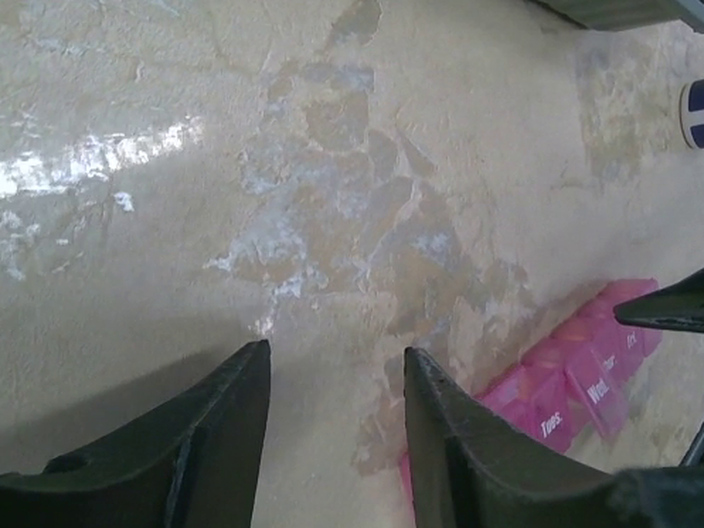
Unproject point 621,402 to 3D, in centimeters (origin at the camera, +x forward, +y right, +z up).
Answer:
(24.8, 12.3, -6.3)

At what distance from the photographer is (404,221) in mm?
207

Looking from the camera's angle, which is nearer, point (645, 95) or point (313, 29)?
point (313, 29)

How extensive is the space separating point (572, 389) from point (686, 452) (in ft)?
0.76

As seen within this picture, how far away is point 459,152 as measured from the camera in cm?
23.0

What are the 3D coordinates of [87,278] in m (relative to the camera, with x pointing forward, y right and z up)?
(0.136, -0.065, -0.003)

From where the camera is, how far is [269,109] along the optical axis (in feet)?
0.56

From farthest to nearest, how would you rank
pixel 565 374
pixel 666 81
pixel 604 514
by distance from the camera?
pixel 666 81 > pixel 565 374 > pixel 604 514

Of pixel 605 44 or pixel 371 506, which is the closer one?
pixel 371 506

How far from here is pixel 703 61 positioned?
1.418ft

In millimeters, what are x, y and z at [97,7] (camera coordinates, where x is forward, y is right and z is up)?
(138, -63, 64)

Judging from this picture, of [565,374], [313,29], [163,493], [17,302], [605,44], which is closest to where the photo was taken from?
[163,493]

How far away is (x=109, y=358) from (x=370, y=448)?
0.317ft

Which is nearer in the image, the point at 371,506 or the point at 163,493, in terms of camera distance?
the point at 163,493

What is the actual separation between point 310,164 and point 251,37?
0.138ft

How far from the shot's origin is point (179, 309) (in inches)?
5.92

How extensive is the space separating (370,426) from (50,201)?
124mm

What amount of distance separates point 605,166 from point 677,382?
0.594 ft

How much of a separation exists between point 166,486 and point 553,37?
0.936 ft

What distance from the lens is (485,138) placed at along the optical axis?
24.1 cm

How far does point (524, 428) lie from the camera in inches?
8.58

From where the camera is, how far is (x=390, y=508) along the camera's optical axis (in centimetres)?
20.1

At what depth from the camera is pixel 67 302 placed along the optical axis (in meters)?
0.13
